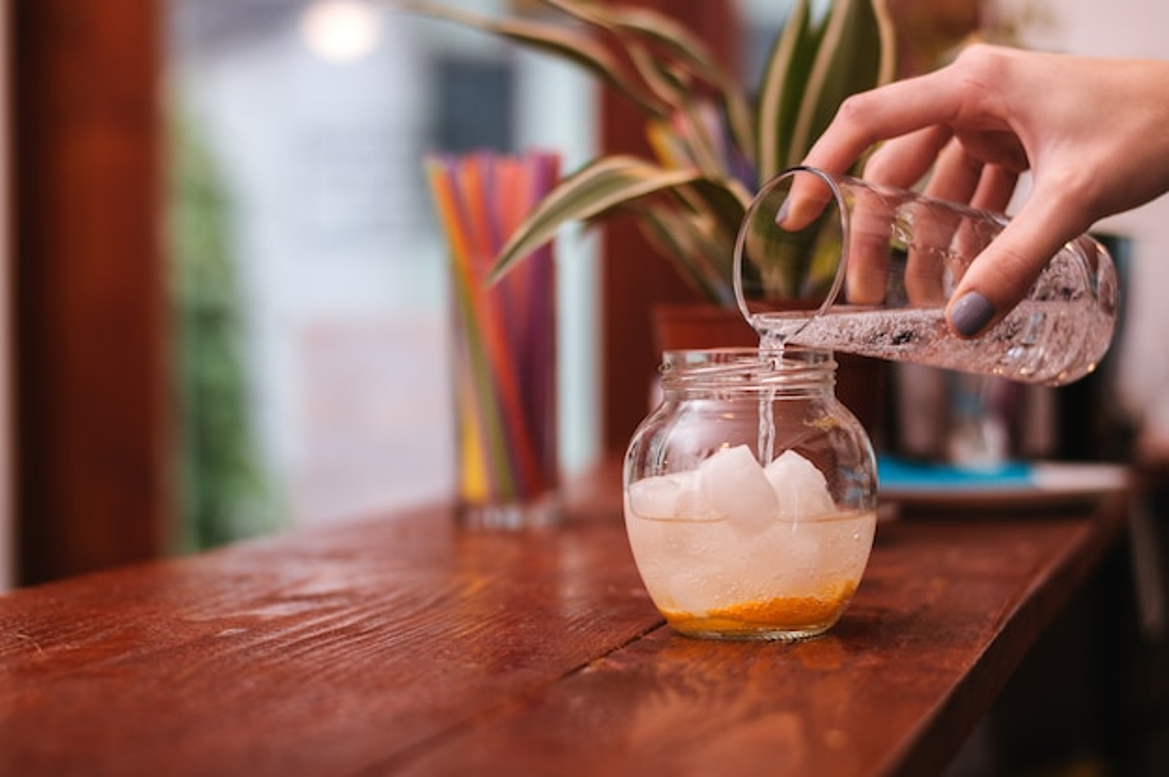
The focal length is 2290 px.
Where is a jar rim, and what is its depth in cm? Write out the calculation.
Position in the image: (747, 367)
Endpoints: (660, 368), (835, 367)
Span in the image = √((835 - 660)² + (368 - 367)²) = 175 px
Actual span ≈ 5.8 cm
Depth = focal length · actual span / span in the image = 2290 · 5.8 / 175 = 75.9 cm
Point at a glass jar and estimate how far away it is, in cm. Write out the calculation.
Position in the image: (751, 494)
Endpoints: (744, 352), (755, 635)
Span in the image = √((755 - 744)² + (635 - 352)²) = 283 px
Actual span ≈ 9.3 cm
Depth = focal length · actual span / span in the image = 2290 · 9.3 / 283 = 75.3 cm
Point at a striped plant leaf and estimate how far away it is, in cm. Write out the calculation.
Position in the image: (589, 200)
Endpoints: (492, 269), (697, 170)
Span in the image = √((697 - 492)² + (269 - 170)²) = 228 px
Actual span ≈ 9.1 cm
Depth = focal length · actual span / span in the image = 2290 · 9.1 / 228 = 91.4 cm
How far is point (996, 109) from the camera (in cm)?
81.1
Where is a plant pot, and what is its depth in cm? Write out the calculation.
Position in the image: (742, 335)
Endpoints: (654, 310), (884, 396)
Span in the image = √((884 - 654)² + (396 - 310)²) = 246 px
Actual span ≈ 10.6 cm
Depth = focal length · actual span / span in the image = 2290 · 10.6 / 246 = 98.7 cm
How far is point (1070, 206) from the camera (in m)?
0.775
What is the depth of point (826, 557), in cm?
74.3
